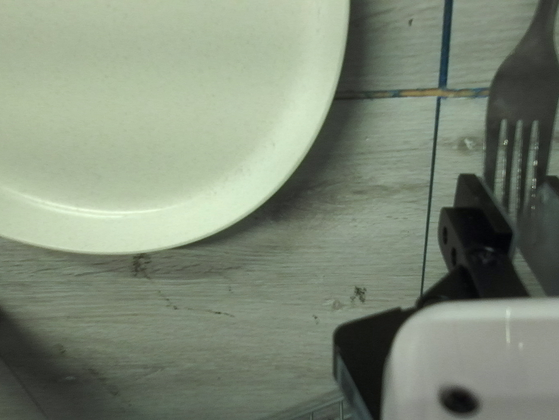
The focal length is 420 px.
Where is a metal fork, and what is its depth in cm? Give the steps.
Pixel: (526, 85)
Edge pixels: (488, 100), (556, 112)
Size in pixels = √((556 - 488)² + (112 - 100)²) = 69 px
True size ≈ 2.8 cm
Depth = focal length · true size / size in pixels = 420 · 2.8 / 69 = 17.0 cm
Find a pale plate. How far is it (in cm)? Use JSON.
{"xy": [148, 101], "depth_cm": 20.3}
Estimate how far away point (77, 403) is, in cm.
34.8
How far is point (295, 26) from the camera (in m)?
0.18
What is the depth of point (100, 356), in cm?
31.4
